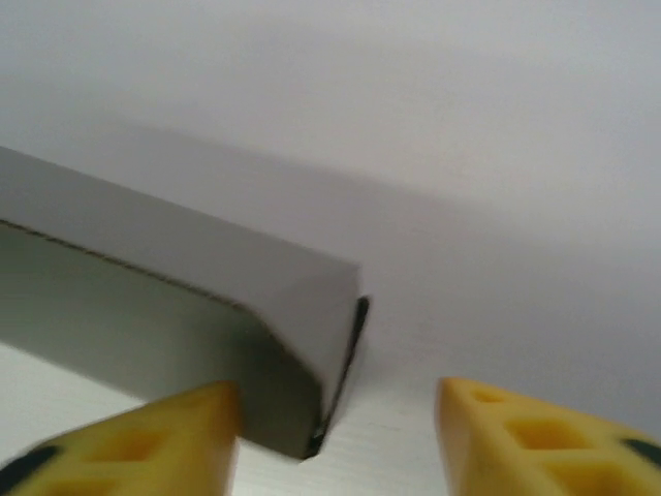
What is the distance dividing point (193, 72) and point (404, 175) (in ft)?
0.485

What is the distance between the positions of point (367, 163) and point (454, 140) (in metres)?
0.052

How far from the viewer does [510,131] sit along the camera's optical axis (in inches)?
9.02

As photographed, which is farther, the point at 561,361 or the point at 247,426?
the point at 561,361

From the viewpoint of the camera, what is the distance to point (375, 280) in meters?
0.209

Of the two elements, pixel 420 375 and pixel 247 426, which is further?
pixel 420 375

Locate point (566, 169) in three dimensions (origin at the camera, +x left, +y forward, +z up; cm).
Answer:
(-12.9, 22.0, 4.3)

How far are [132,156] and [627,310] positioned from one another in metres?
0.280

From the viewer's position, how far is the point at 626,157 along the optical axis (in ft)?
0.724

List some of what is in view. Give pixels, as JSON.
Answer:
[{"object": "paper box", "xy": [207, 279]}]

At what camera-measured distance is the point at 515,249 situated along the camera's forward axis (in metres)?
0.209

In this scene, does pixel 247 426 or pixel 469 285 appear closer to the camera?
pixel 247 426

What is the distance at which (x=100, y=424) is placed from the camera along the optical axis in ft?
0.235

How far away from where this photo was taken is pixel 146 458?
7.2 centimetres

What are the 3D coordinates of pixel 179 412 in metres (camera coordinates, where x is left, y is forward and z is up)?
(0.029, 0.076, -0.031)

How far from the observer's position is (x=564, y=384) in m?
0.189

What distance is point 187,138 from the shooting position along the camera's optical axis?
239 mm

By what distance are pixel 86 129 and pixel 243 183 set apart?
0.354ft
